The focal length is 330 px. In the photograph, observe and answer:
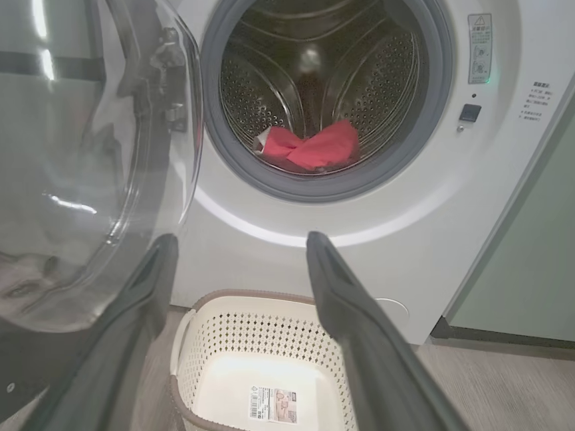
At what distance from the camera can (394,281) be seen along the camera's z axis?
62.4 cm

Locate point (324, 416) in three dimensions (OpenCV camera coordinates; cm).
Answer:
(6.6, 36.0, 57.4)

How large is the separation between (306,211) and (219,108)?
22.3 centimetres

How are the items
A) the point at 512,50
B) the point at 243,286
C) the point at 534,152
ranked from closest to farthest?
1. the point at 512,50
2. the point at 534,152
3. the point at 243,286

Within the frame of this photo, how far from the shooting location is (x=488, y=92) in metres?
0.470

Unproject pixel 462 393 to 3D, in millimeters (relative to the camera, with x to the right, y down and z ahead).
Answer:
(352, 360, 669)

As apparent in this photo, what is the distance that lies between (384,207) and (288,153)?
19.3 centimetres

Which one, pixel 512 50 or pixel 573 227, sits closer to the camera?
pixel 512 50

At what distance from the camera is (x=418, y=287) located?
631 millimetres

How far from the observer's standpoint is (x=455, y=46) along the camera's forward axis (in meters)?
0.445

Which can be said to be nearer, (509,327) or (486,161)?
(486,161)

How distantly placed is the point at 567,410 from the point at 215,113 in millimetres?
893

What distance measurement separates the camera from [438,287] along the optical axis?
24.75 inches

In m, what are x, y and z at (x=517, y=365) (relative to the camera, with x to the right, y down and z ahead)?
(0.517, 0.339, 0.756)

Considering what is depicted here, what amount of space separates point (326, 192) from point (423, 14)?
0.274 meters

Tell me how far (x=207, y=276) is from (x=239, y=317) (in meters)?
0.105

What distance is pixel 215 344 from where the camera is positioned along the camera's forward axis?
0.621 m

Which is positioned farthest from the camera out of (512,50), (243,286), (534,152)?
(243,286)

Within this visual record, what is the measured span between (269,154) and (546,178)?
437 mm

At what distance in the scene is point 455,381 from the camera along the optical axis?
0.694 m

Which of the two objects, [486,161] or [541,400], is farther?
[541,400]

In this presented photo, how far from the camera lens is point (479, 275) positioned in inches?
24.74

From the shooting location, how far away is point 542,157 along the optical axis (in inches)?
20.48
